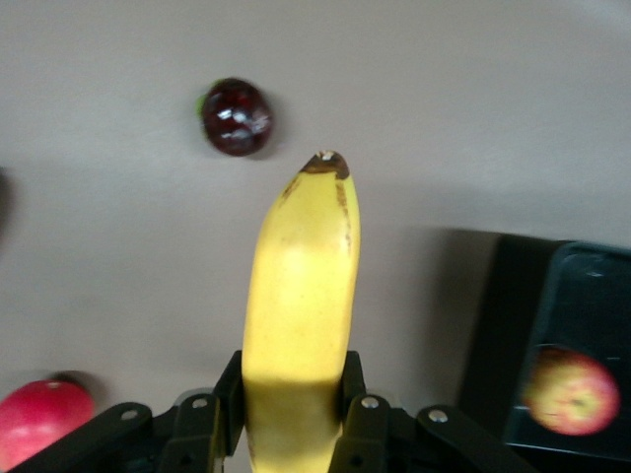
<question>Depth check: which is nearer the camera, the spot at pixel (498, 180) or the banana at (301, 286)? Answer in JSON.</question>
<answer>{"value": "banana at (301, 286)"}</answer>
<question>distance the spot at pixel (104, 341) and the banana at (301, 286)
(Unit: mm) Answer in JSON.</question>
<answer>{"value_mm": 335}</answer>
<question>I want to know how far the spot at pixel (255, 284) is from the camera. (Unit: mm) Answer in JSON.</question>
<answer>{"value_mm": 130}</answer>
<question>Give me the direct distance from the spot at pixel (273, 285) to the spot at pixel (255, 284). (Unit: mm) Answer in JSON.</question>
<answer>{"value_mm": 8}</answer>
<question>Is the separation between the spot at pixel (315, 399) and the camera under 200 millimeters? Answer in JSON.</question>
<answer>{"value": true}</answer>
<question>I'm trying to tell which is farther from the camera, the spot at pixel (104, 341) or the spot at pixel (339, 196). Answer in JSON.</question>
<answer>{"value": "spot at pixel (104, 341)"}</answer>
